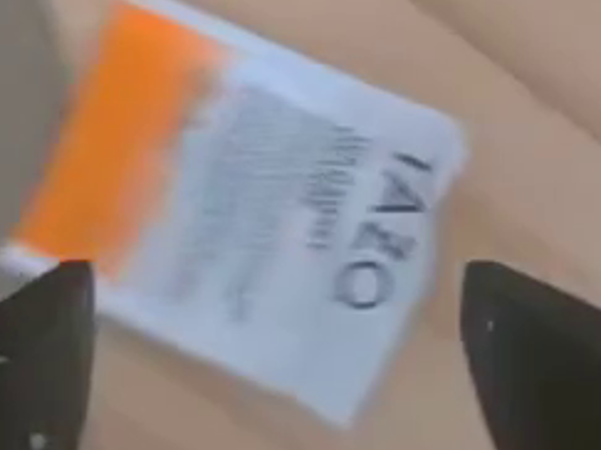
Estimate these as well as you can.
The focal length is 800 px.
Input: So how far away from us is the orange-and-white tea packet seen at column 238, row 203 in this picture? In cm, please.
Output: 16.7
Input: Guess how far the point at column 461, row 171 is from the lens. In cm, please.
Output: 16.6
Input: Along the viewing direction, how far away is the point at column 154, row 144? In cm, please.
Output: 16.4
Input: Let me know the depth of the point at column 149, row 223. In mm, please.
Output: 167
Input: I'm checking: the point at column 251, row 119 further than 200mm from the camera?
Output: No.
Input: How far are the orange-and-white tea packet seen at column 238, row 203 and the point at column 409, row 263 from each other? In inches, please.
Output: 1.5
